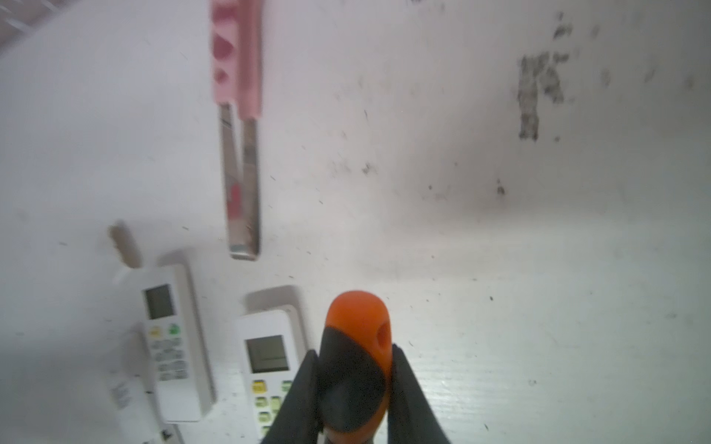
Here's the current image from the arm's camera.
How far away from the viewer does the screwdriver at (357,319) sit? 0.077 m.
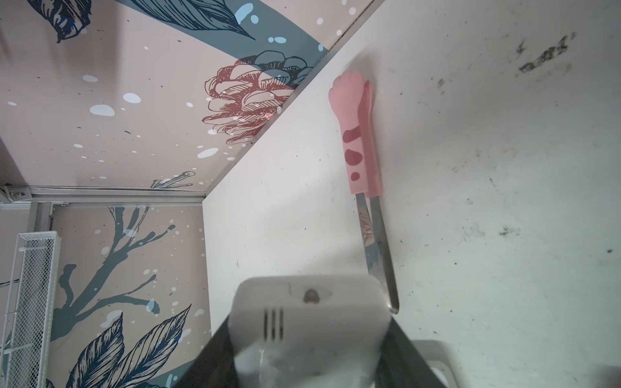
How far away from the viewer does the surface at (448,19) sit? 0.190 m.
